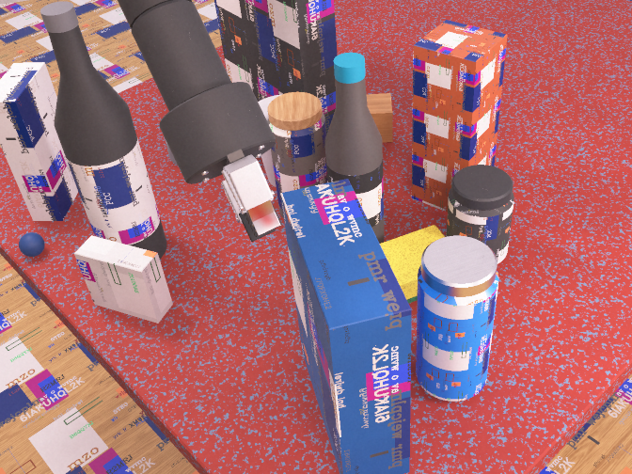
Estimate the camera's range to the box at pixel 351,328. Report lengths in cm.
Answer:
49.4 centimetres.
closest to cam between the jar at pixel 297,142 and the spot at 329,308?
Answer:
The spot at 329,308.
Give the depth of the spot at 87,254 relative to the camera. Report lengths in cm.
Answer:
75.9 centimetres.
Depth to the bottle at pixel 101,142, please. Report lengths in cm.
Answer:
73.5 centimetres.
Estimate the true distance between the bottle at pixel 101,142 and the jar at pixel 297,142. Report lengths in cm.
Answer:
20.5 centimetres.
